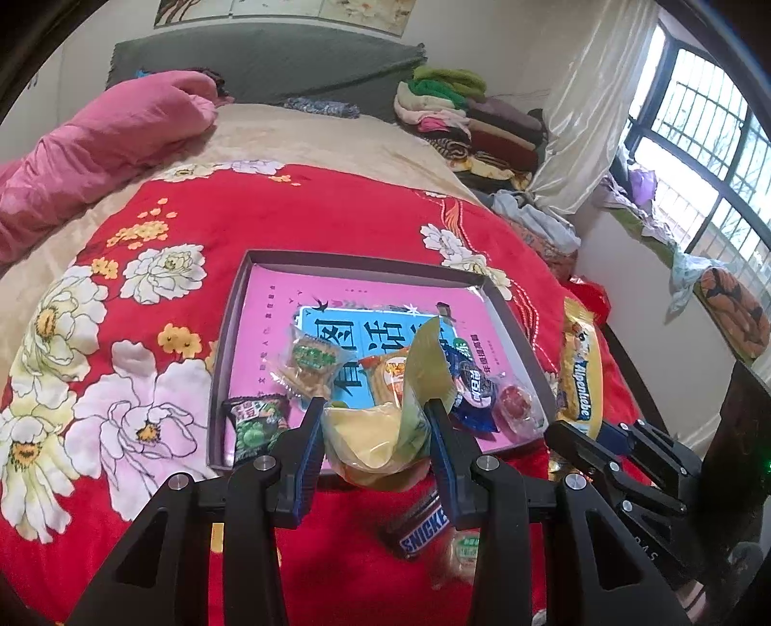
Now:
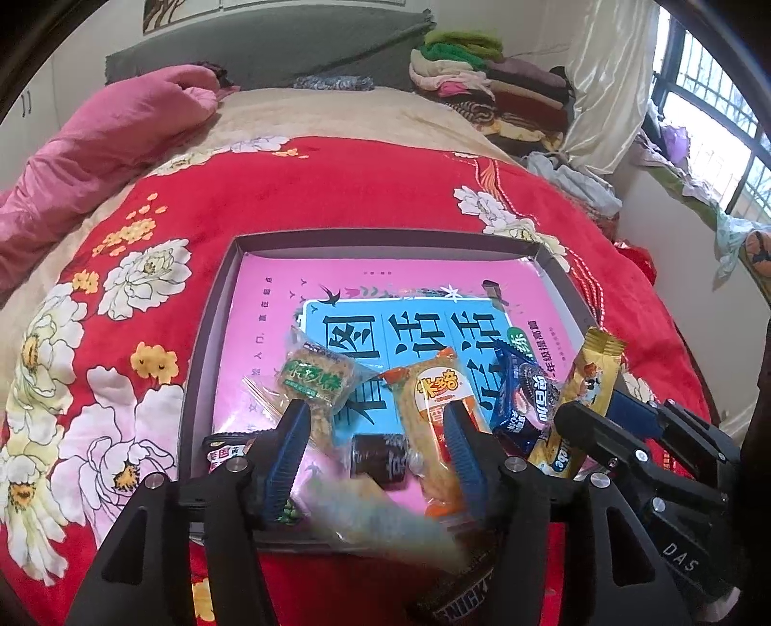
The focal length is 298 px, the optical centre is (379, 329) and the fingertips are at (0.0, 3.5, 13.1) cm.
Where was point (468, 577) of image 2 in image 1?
[425, 511]
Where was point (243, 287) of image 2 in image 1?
[252, 291]
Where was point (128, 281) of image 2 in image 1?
[151, 273]
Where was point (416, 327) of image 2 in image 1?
[384, 332]
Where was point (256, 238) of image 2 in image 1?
[263, 253]
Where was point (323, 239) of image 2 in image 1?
[315, 260]
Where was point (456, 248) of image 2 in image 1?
[418, 276]
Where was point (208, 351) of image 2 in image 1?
[229, 335]
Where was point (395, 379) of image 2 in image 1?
[369, 364]
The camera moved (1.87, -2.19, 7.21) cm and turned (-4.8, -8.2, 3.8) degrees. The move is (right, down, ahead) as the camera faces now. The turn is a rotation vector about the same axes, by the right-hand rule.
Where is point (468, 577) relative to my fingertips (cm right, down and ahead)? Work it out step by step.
In image 1: (425, 511)
Lens distortion: too large to triangulate
Depth ≈ 11.2 cm
Right of the camera ≈ 4.7 cm
Down from the camera ≈ 13.2 cm
Offset = (right, down, depth) − fingertips = (4.7, 13.2, 11.2) − (0.0, 3.5, 13.1) = (4.7, 9.7, -1.9) cm
If I closed now, would that point be between the fingertips? no
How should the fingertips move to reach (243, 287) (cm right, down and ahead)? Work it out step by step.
In image 1: (252, 291)
Lens distortion: small
Corrected for the turn = (252, 291) rotated by (4.8, 8.2, -3.8) degrees = (296, 275)
Parallax in x = 296 − 243 = 53 px
Pixels from centre = 296 − 379 = -83 px
Depth = (focal length × move right − pixels from centre × move ahead) / parallax = (298 × 1.87 − (-83) × 7.21) / 53 = (557.26 − (-598.43)) / 53 = 1155.69 / 53 = 21.8 cm
Right of the camera ≈ -10.9 cm
Down from the camera ≈ -3.4 cm
Offset = (right, down, depth) − fingertips = (-10.9, -3.4, 21.8) − (0.0, 3.5, 13.1) = (-10.9, -6.9, 8.7) cm
If I closed now, would that point be between the fingertips? no
